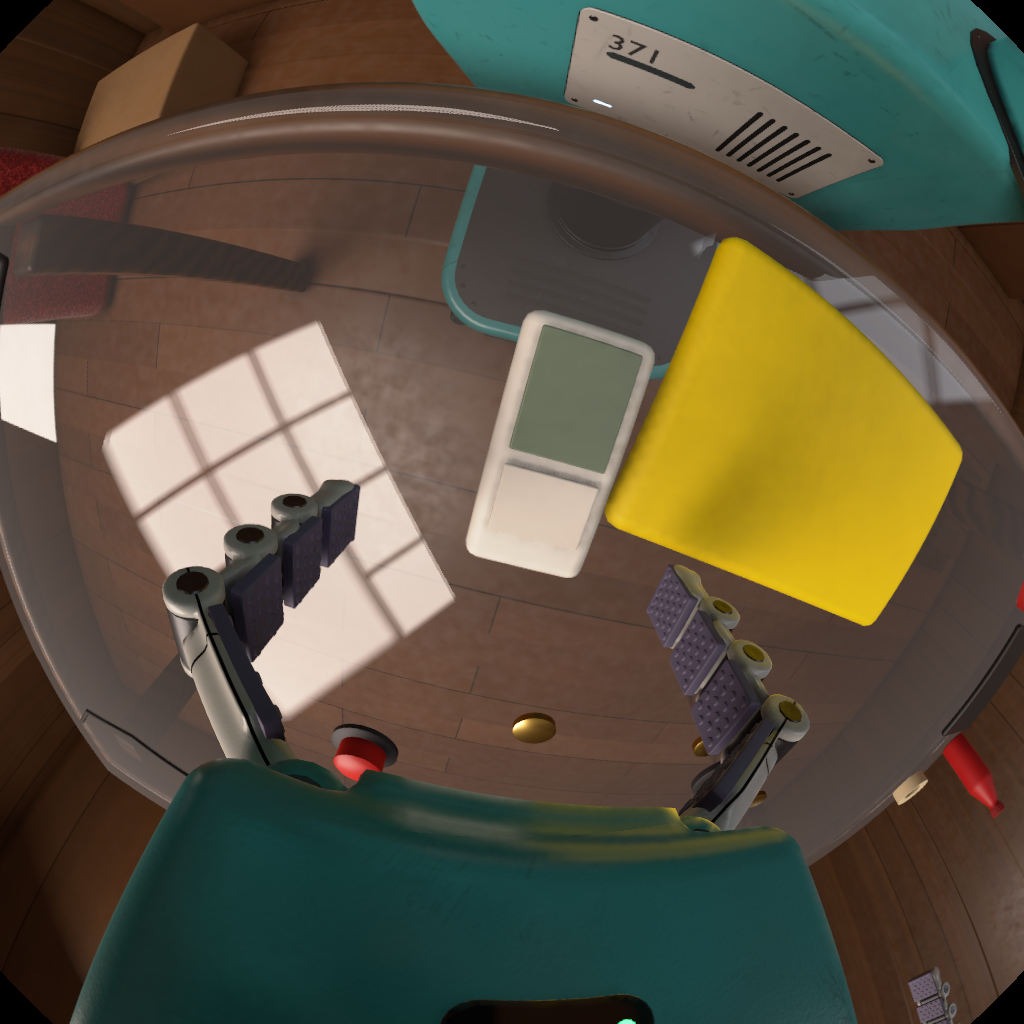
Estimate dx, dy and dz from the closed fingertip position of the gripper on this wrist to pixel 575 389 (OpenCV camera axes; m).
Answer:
(0.024, -0.061, 0.002)

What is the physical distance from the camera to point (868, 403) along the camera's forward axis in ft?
0.47

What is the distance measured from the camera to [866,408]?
143 mm

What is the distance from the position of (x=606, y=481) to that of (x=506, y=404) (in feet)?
0.17

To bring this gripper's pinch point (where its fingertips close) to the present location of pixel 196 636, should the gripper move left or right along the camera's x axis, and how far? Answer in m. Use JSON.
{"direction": "left", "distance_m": 0.064}

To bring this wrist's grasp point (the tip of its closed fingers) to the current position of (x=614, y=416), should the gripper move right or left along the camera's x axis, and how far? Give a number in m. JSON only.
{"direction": "right", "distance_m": 0.040}

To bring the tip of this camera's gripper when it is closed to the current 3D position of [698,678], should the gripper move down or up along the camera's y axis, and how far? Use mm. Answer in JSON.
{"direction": "down", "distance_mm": 36}

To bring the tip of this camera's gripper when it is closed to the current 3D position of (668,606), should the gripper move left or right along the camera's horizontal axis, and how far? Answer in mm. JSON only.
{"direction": "right", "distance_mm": 57}

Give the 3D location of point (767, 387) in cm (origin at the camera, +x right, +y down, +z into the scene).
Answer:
(10.6, -5.2, 14.4)

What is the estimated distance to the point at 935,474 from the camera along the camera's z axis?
153mm

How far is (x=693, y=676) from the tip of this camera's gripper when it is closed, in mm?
76

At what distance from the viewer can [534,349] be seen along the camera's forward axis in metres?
0.15

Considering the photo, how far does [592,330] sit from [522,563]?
0.10 meters

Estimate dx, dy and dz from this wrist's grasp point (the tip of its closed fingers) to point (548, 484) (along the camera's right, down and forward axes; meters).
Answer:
(0.015, -0.026, 0.016)

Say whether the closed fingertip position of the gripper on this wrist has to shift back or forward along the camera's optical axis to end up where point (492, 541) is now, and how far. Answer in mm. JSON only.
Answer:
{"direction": "forward", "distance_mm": 30}

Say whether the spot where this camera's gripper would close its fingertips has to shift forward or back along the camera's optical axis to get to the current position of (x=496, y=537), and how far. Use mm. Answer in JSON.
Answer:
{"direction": "forward", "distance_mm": 29}

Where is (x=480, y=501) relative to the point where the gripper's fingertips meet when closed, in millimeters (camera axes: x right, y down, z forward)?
(-13, -19, 25)

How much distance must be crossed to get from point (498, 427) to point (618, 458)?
5.0cm

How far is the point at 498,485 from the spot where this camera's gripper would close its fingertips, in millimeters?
31

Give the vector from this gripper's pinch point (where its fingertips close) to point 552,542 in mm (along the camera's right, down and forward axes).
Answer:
(17, -2, 26)
